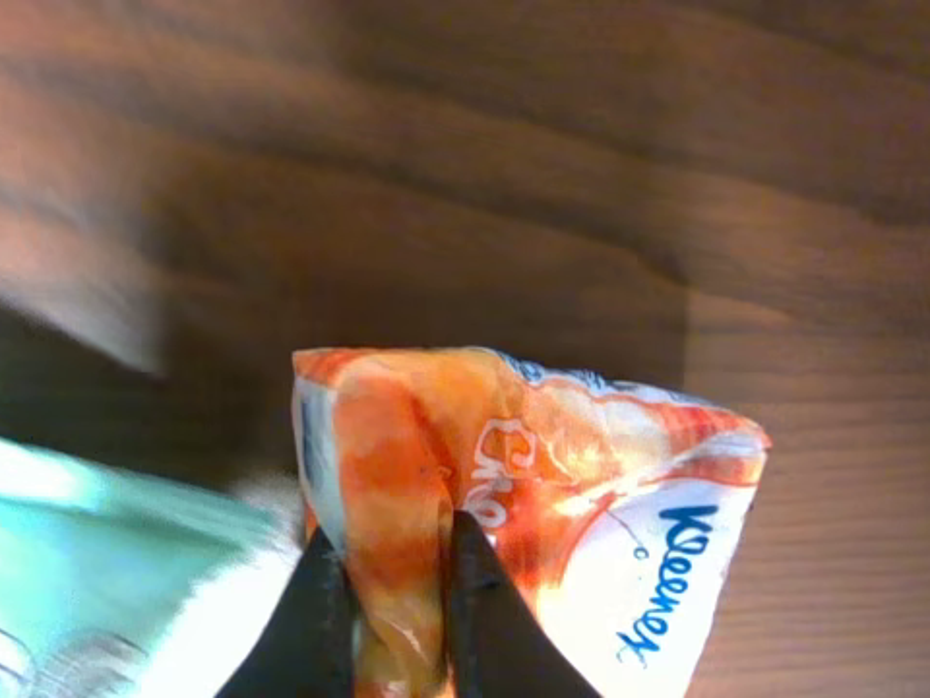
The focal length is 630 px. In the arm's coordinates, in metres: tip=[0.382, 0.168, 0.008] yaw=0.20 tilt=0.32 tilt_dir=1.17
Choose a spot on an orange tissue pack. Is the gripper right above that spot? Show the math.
Orange tissue pack: pixel (547, 483)
Going straight down, the gripper lands at: (382, 577)
Offset right in the picture: about 0.023 m
Offset up in the picture: about 0.015 m
Picture right, in the arm's axes = (cos(yaw), sin(yaw)) = (cos(0.20), sin(0.20)) = (0.980, 0.199)
Picture up, in the arm's axes = (-sin(yaw), cos(yaw)) = (-0.199, 0.980)
Move = offset right * picture right + offset up * picture up = 0.023 * (0.980, 0.199) + 0.015 * (-0.199, 0.980) = (0.020, 0.019) m
Goal = tip + move = (0.382, 0.168) + (0.020, 0.019) = (0.402, 0.187) m
Distance to move = sqrt(0.020^2 + 0.019^2) = 0.028 m
Lined up (within 0.02 m)? 0.028 >= 0.02, so no
